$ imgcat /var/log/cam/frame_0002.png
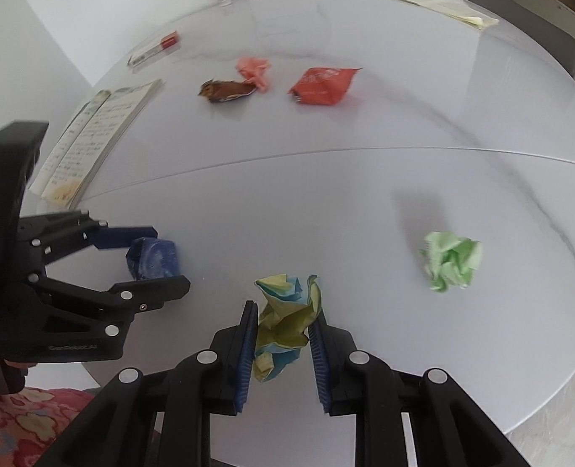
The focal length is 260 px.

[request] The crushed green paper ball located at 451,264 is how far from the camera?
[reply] 0.126 m
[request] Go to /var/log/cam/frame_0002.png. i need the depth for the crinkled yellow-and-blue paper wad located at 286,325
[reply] 0.099 m
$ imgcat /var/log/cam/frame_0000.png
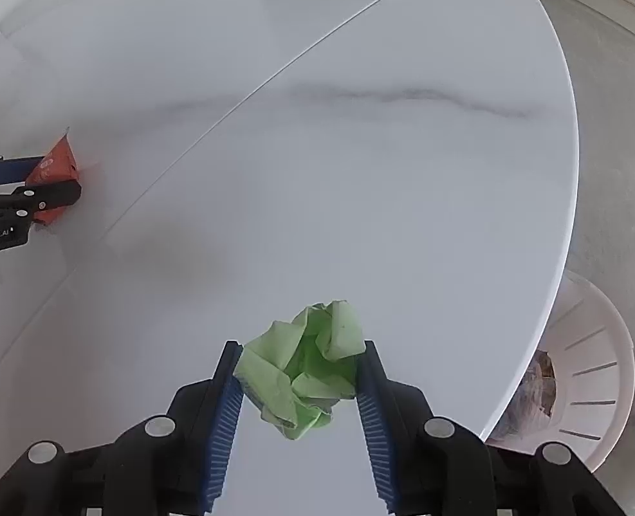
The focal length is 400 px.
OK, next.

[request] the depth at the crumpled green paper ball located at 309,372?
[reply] 0.113 m
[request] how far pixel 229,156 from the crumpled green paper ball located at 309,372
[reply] 0.167 m
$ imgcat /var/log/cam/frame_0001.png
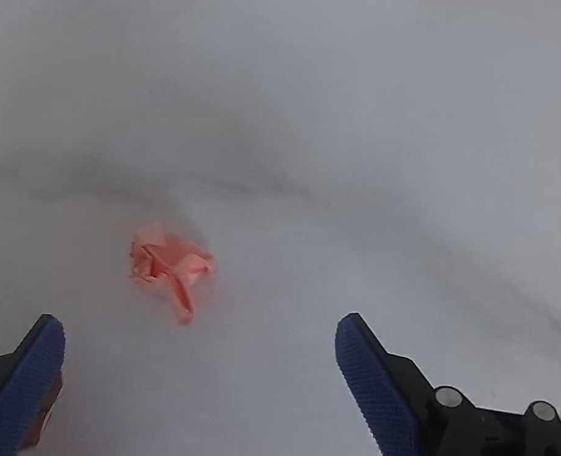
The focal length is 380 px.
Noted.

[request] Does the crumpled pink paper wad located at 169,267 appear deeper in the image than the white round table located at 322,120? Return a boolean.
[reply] false
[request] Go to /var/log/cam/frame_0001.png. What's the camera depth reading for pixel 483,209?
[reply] 0.191 m
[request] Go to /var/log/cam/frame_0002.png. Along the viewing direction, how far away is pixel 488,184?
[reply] 0.165 m
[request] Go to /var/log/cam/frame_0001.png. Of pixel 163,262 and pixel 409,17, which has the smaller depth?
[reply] pixel 163,262
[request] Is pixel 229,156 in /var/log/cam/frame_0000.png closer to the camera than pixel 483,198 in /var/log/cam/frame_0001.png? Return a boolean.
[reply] false
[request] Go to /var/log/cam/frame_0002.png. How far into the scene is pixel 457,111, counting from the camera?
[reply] 0.202 m
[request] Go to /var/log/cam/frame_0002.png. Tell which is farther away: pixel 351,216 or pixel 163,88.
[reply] pixel 163,88
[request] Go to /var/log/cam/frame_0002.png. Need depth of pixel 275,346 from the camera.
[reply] 0.102 m
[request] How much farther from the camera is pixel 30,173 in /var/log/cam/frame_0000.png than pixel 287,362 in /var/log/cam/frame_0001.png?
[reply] 0.074 m
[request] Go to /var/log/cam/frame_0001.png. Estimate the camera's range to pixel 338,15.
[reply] 0.247 m
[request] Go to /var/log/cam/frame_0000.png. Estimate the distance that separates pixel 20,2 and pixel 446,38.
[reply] 0.884 m
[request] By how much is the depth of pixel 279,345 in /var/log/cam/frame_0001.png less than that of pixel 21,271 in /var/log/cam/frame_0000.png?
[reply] 0.068 m
